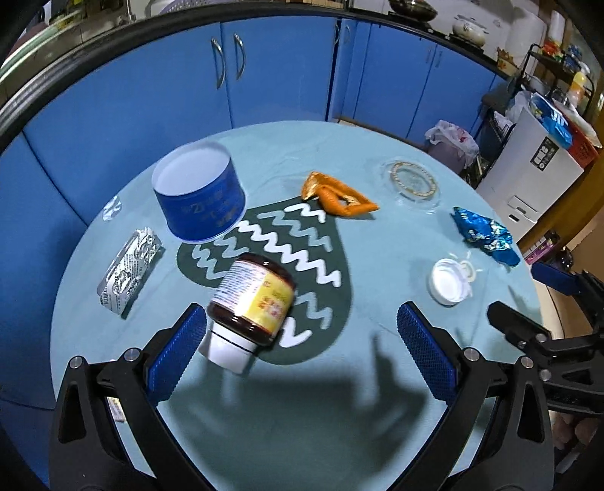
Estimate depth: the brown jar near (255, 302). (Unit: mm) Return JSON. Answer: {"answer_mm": 119}
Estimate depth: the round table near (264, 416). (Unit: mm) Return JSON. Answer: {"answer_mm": 118}
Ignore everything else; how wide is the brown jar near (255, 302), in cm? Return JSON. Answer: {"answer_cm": 4.3}
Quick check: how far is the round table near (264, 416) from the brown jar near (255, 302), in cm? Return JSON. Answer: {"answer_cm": 8.0}
